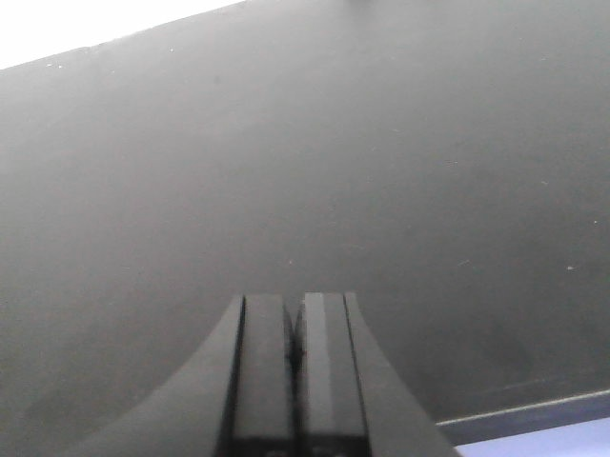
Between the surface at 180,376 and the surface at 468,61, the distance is 17.4 inches.
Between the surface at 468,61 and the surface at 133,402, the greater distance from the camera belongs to the surface at 468,61.
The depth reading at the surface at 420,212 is 12.1 inches.
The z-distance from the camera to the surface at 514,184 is 12.1 inches.
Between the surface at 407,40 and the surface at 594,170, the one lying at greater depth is the surface at 407,40.
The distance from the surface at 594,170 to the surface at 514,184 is 1.9 inches.
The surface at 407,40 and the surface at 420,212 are 11.0 inches apart.
